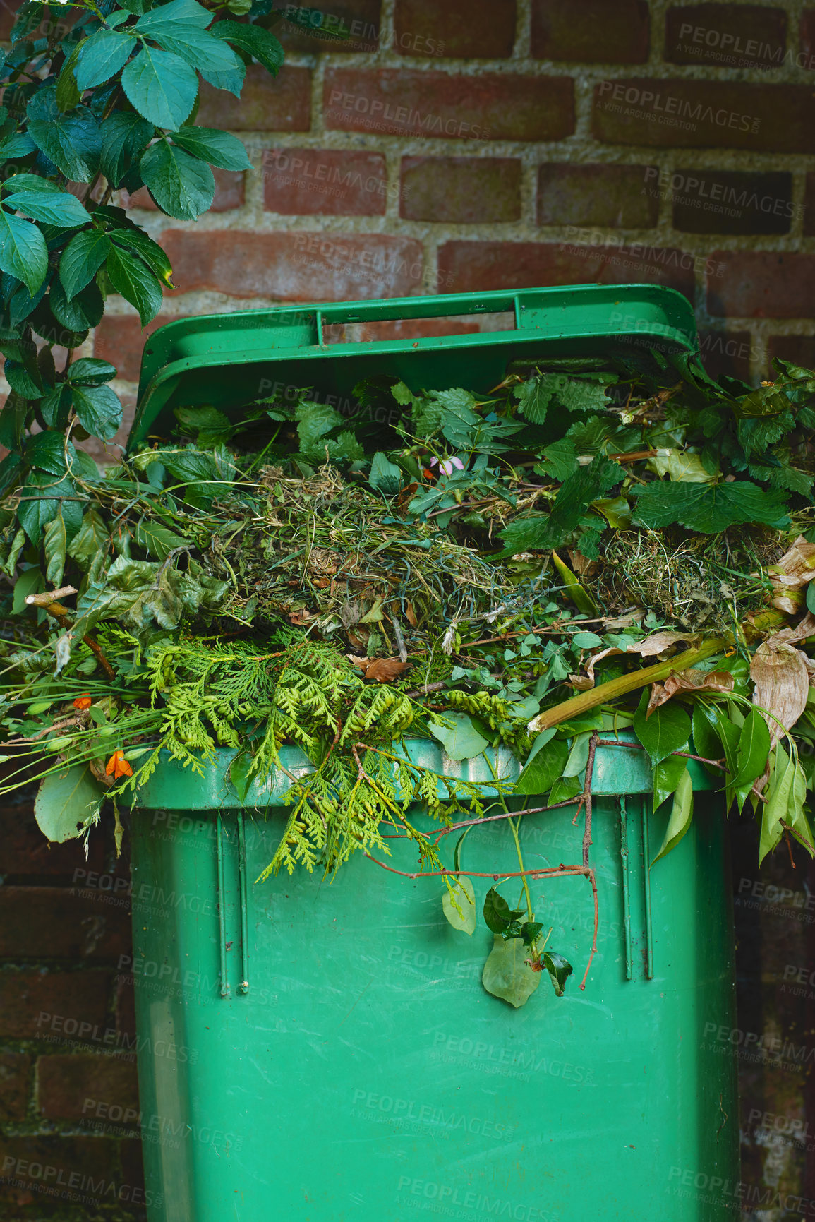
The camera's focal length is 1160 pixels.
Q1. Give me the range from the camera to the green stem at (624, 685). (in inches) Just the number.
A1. 32

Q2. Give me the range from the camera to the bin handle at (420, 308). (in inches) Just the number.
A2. 35

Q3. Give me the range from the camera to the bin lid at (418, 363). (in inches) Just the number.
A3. 36

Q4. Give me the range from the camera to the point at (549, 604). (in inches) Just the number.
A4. 34

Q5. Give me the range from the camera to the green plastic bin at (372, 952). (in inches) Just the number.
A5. 33

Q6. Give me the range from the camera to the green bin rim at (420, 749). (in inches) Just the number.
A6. 32

